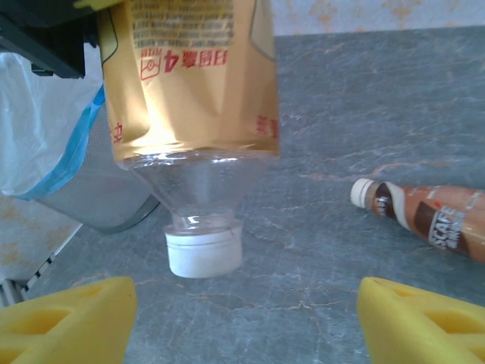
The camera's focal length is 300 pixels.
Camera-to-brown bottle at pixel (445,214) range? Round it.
25 centimeters
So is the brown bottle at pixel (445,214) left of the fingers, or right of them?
Right
